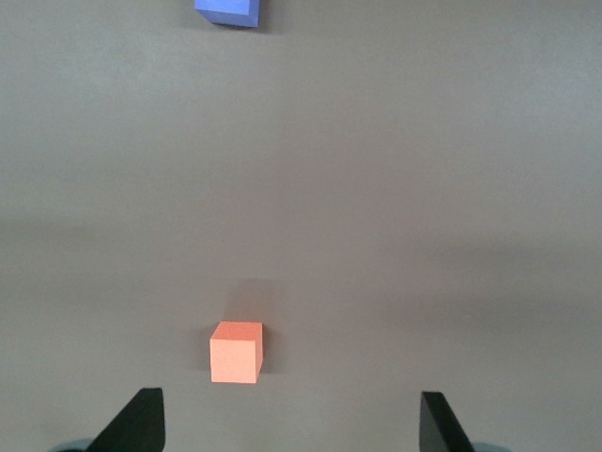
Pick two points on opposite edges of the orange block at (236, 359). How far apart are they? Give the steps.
Actual size ≈ 8.0 cm
Opposite edges: (236, 322), (236, 382)
Size in the image = 382 − 322 = 60 px
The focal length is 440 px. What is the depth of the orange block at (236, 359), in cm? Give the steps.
Distance from the camera = focal length × actual size / size in the image = 440 × 8.0 / 60 = 58.7 cm
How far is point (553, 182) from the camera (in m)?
0.574
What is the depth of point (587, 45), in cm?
53.3
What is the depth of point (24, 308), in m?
0.624
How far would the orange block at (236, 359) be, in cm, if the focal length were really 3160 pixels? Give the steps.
Distance from the camera = focal length × actual size / size in the image = 3160 × 8.0 / 60 = 421.3 cm
